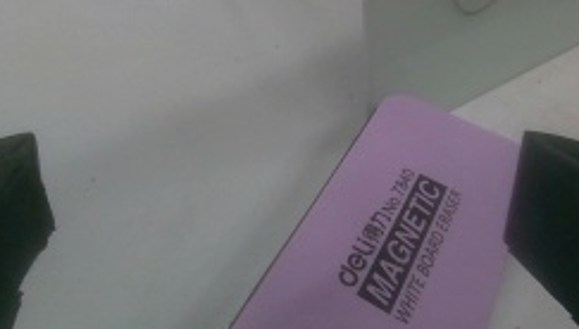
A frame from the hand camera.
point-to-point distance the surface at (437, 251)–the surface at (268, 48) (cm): 12.8
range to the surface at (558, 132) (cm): 22.4
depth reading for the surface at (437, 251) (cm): 14.2
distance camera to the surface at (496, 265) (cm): 14.3
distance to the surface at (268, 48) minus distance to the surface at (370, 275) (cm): 10.0
